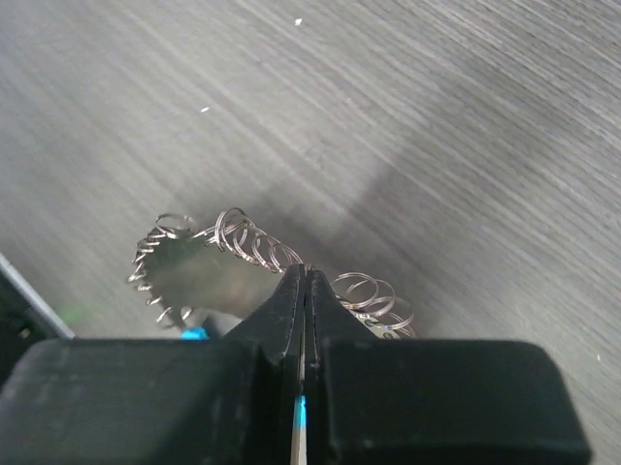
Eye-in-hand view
Q: What's the depth to the spot at pixel x=498, y=195? Reply in plain English.
A: Its depth is about 0.17 m.
Q: What distance is the spot at pixel x=574, y=223 from the camera at? Reply in plain English.
A: Roughly 0.17 m.
Q: How much farther from the camera is the spot at pixel x=2, y=297 than the spot at pixel x=426, y=66? Reply in plain English.
A: 0.13 m more distance.
Q: Depth of the spot at pixel x=415, y=270 from the viewer? Reply in plain English.
A: 0.19 m.
Q: Report the depth value at the spot at pixel x=16, y=37. Reply in plain English.
A: Somewhere near 0.26 m.
Q: Estimate the real-world distance between the spot at pixel x=2, y=297 and the spot at pixel x=118, y=213. Reply in plain English.
A: Roughly 0.14 m in a straight line.
